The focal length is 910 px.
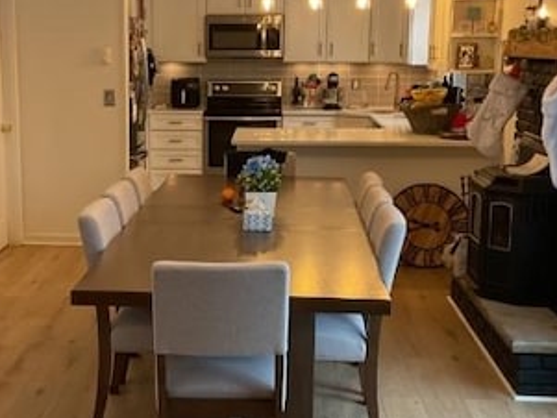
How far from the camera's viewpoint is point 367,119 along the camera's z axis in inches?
331

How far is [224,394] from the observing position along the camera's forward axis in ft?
9.70

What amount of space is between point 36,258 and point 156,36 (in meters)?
3.08

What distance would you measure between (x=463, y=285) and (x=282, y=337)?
99.6 inches

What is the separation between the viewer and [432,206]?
6214 mm

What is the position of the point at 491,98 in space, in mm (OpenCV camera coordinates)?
(1244, -646, 5476)

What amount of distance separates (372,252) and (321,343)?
1.53ft

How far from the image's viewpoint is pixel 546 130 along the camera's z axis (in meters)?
4.31

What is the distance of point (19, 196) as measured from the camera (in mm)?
6710

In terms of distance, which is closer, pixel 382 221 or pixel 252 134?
pixel 382 221

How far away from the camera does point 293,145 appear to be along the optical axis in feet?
19.8

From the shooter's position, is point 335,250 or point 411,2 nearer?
point 335,250

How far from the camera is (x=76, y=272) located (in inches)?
238

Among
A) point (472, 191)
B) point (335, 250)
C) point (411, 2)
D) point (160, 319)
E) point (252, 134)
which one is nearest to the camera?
point (160, 319)

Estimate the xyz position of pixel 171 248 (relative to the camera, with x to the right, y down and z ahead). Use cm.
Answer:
(-41, 15, 344)

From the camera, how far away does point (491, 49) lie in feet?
20.7

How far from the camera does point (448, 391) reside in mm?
4139

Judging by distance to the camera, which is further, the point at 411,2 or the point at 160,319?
the point at 411,2

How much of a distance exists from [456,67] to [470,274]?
180 cm

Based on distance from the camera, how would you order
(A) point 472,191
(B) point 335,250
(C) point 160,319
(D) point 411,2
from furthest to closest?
(D) point 411,2 → (A) point 472,191 → (B) point 335,250 → (C) point 160,319

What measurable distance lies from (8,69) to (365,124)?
3364 millimetres

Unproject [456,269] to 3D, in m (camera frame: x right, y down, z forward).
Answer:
(1.06, 0.36, 5.58)

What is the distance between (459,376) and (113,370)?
161cm
